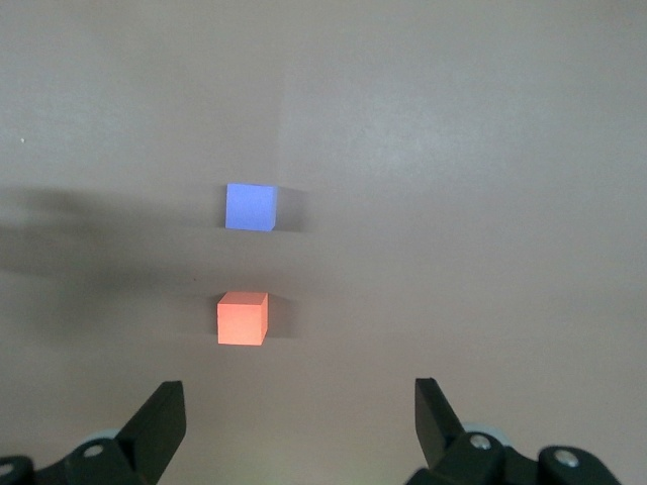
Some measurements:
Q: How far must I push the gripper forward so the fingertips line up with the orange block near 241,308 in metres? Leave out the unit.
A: 0.377
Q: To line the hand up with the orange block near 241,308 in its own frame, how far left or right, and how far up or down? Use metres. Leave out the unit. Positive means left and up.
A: 0.104, -0.074
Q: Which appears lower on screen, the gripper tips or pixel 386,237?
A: the gripper tips
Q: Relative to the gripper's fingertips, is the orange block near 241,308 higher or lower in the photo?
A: higher
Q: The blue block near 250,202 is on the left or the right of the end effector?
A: left
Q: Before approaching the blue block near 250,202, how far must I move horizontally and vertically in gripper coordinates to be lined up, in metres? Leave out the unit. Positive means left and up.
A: 0.085, 0.073
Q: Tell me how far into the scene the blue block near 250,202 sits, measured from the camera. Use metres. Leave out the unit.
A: 0.512
